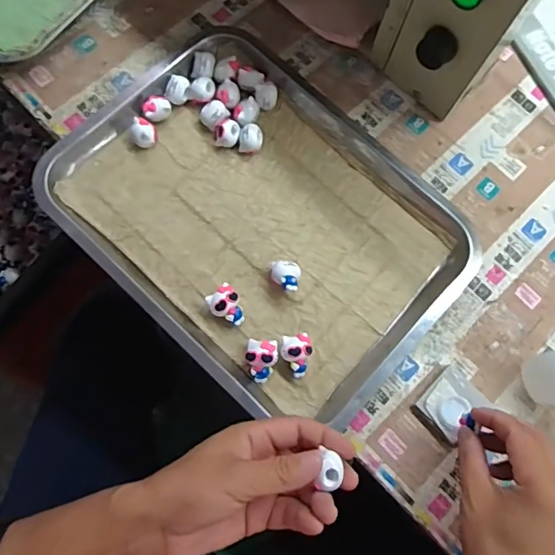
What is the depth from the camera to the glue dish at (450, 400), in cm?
43.1
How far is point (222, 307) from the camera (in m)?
0.41
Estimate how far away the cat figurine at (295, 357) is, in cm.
42.4
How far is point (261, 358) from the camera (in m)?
0.41
